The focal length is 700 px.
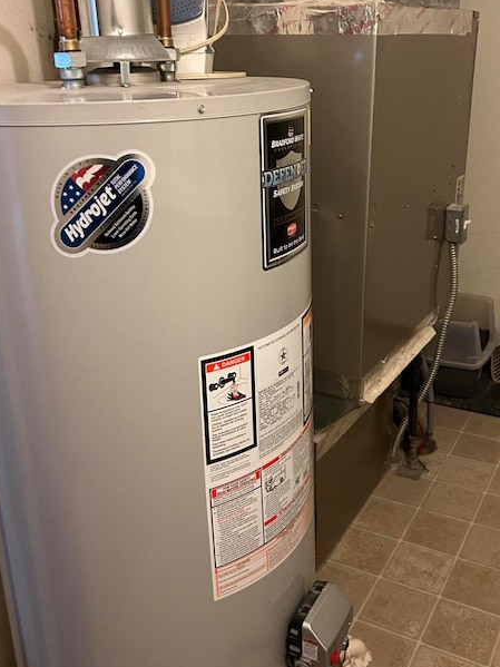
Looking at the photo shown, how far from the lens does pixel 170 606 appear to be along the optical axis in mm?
1063

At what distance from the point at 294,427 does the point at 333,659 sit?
1.41 feet

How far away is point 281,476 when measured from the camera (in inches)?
44.0

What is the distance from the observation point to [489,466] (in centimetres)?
223

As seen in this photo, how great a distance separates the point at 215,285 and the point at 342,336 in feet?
2.34

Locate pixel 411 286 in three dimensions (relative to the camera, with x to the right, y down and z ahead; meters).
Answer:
(0.42, -0.12, 1.80)

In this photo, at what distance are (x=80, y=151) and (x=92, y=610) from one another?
0.67m

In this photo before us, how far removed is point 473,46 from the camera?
1.86m

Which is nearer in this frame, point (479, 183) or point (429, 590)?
point (429, 590)

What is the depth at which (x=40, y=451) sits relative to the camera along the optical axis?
3.21ft

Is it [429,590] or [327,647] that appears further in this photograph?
[429,590]

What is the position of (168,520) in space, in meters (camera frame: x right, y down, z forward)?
(-0.11, 0.26, 1.01)

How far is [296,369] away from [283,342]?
0.07 metres

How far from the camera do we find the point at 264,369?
3.35ft

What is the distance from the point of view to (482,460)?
226cm

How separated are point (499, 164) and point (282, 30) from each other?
148 cm

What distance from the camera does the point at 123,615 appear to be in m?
1.06

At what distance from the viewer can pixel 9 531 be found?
1091 millimetres

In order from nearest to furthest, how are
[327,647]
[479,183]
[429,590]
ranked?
[327,647]
[429,590]
[479,183]

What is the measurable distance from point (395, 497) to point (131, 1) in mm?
1615

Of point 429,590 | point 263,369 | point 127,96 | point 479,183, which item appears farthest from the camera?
point 479,183

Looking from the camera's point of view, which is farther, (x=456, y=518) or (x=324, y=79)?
(x=456, y=518)

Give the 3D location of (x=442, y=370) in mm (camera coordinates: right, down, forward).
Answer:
(718, 136, 2587)
